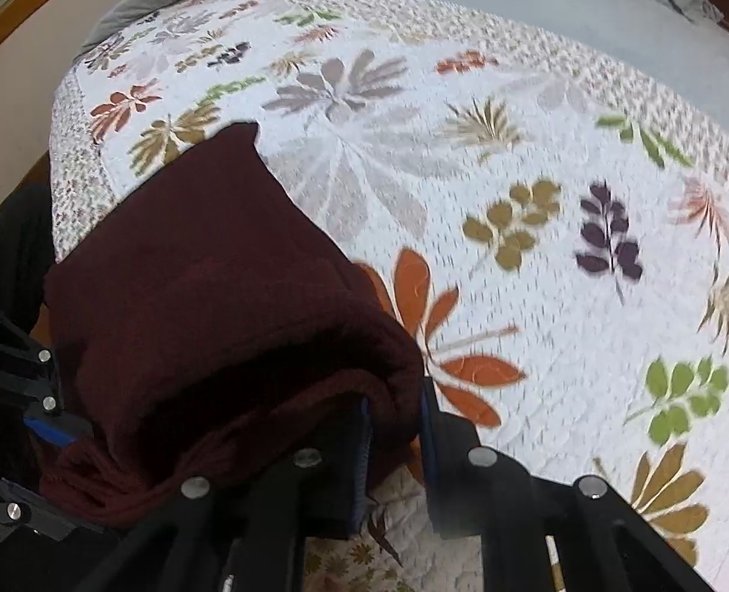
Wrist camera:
Q: Say how far the plain gray-blue sheet at (x=598, y=27) is from the point at (x=455, y=564).
A: ~80.6 centimeters
Q: Let me know the depth of the point at (x=491, y=41).
A: ~40.3 centimeters
Q: How far is the point at (x=491, y=41) to the point at (x=584, y=241)?
A: ~37.1 centimeters
Q: From the camera's viewpoint, is the point at (x=439, y=208) closer in than the plain gray-blue sheet at (x=598, y=27)?
A: yep
